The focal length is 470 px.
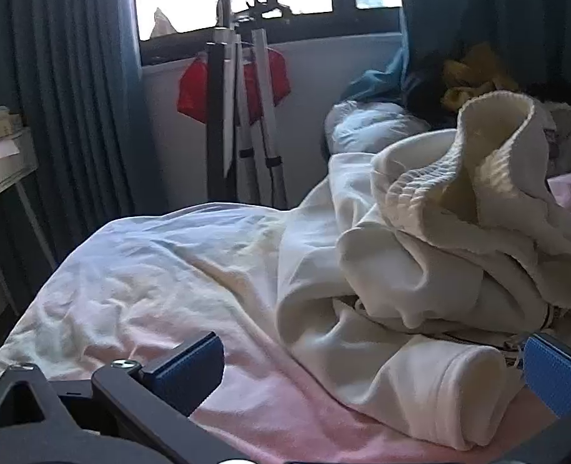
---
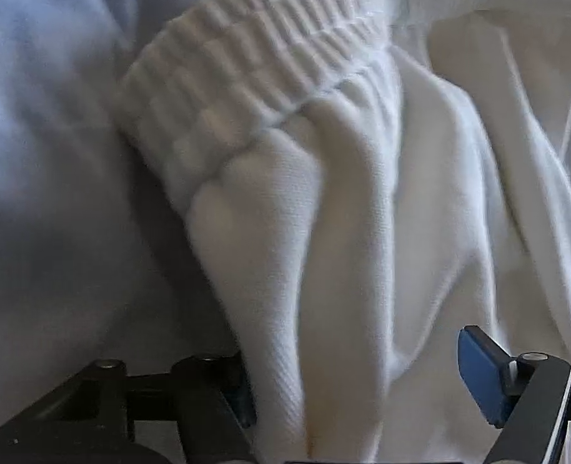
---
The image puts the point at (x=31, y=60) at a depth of 0.12 meters.
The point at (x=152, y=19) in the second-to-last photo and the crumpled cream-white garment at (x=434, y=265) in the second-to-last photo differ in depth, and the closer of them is the crumpled cream-white garment at (x=434, y=265) in the second-to-last photo.
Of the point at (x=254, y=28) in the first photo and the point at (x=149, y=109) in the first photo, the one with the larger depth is the point at (x=149, y=109) in the first photo.
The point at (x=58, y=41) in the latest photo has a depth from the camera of 0.12 meters.
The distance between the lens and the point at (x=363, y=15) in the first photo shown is 1.61 meters.
